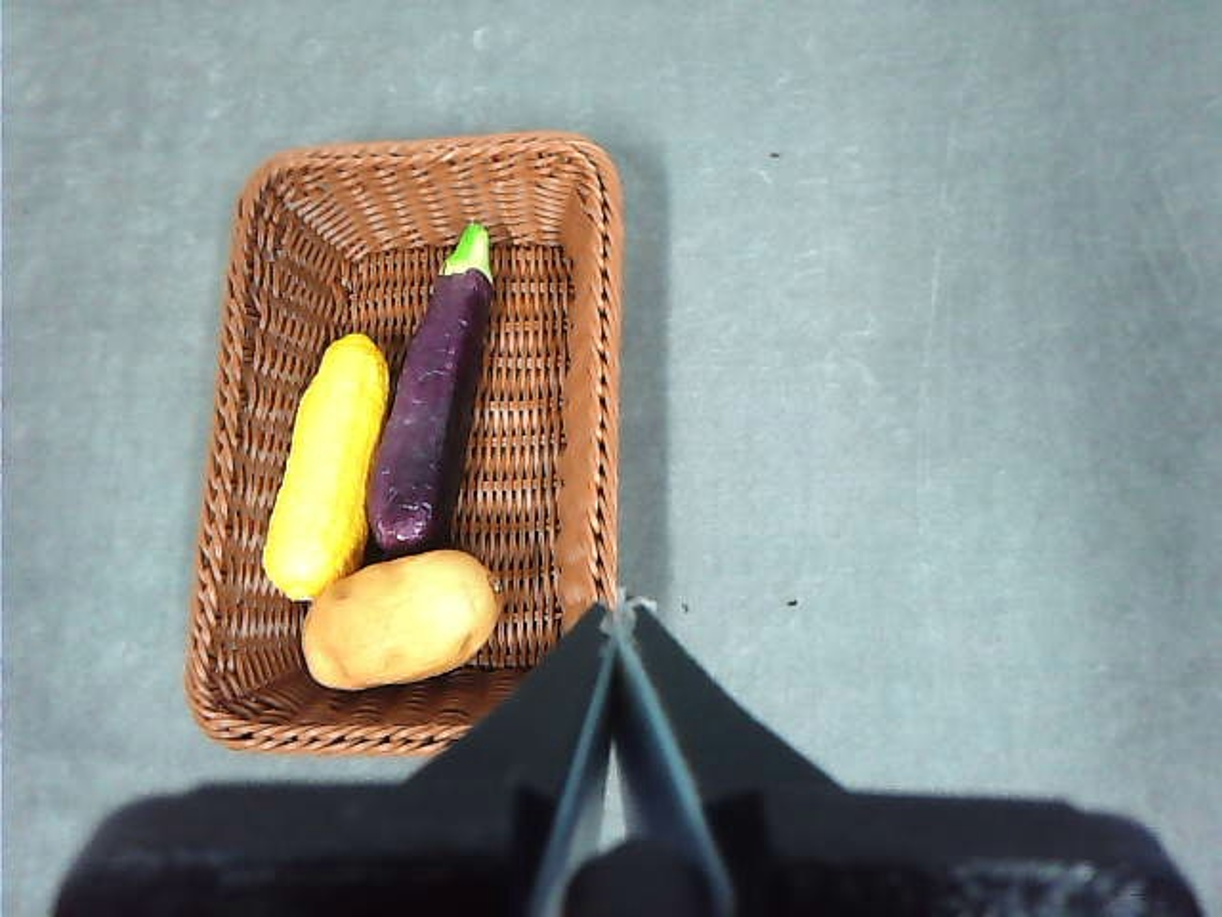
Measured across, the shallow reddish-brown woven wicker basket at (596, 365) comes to 19.0 centimeters.
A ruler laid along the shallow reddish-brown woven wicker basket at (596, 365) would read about 28.9 centimeters.
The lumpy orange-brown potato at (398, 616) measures 5.3 centimeters across.
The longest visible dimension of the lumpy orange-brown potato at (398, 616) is 8.6 centimeters.
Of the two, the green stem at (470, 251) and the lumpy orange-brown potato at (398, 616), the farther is the green stem.
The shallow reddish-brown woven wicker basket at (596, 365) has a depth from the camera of 40.3 centimeters.
